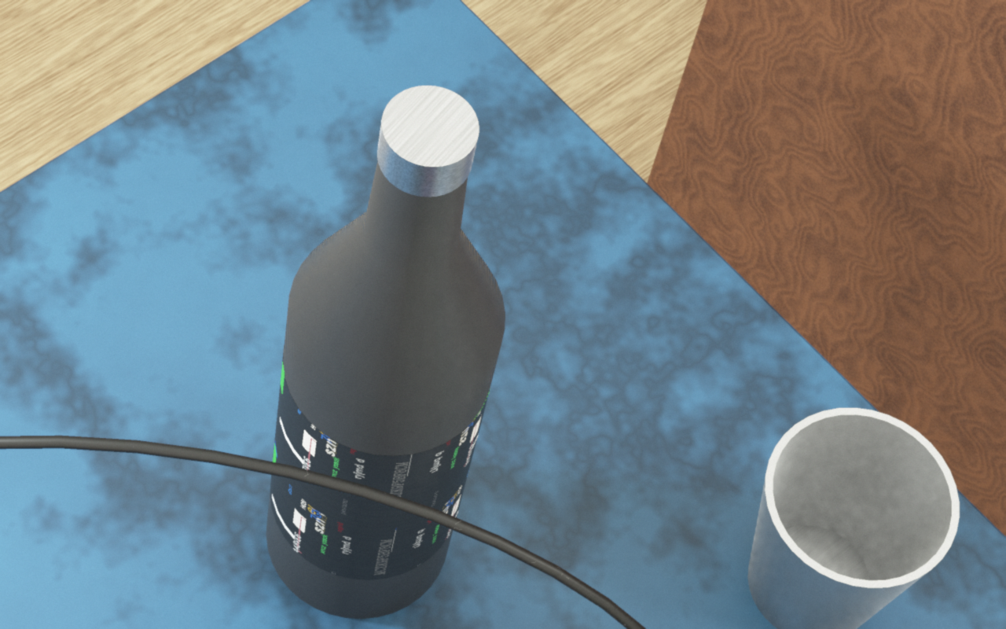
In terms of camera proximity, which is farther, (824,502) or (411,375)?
(824,502)

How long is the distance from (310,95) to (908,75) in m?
0.46

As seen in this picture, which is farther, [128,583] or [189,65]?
[189,65]

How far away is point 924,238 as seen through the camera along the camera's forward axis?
148.7 centimetres

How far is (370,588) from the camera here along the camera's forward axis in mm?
939

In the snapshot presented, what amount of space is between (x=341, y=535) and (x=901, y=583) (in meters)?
0.22

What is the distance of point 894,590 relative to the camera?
0.92 metres

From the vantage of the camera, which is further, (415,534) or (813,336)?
(813,336)

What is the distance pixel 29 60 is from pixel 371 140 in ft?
3.02

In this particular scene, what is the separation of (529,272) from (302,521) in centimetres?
20.0

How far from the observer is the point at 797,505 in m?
0.99

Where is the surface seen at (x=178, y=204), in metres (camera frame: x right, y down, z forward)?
(-0.144, -0.049, 1.053)

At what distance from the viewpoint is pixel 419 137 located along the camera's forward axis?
0.72 m

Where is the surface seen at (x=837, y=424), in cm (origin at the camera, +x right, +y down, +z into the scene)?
(13.4, 4.4, 94.9)

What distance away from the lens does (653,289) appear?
1.06 meters

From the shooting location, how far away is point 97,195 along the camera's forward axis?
1.05 m

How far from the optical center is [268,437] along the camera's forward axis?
1.00 metres

